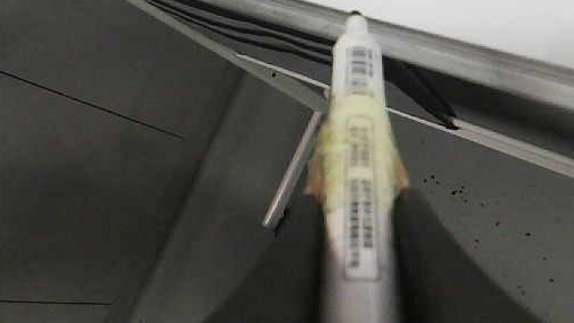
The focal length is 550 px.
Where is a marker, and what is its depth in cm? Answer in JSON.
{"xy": [357, 120], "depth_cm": 12.3}
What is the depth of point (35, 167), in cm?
103.2
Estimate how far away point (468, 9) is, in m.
0.249
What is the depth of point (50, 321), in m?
1.131
